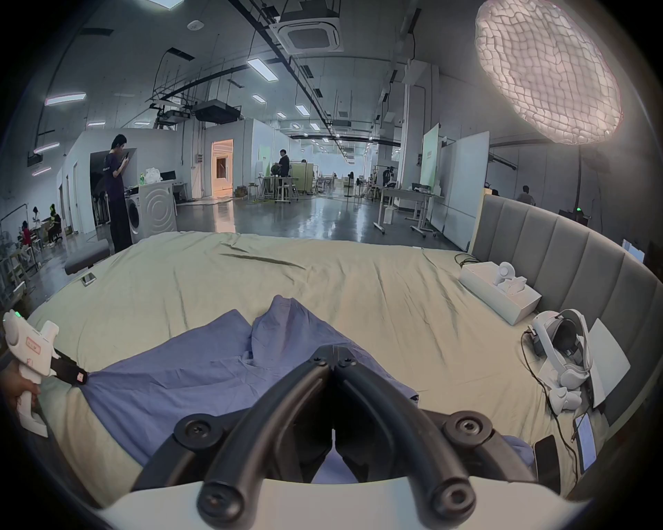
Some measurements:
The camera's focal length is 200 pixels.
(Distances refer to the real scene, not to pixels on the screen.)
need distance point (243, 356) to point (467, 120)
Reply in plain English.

About 7628mm, straight-line.

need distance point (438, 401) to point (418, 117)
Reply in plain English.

About 6534mm, straight-line.

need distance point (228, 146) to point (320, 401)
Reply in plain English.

About 8237mm, straight-line.

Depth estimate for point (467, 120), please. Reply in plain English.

I'd say 4148mm.

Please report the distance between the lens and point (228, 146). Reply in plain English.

Estimated at 5823mm.

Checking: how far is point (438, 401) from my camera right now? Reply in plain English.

246mm or so.

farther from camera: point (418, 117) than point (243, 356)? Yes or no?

yes

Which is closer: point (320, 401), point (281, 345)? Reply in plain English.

It's point (320, 401).

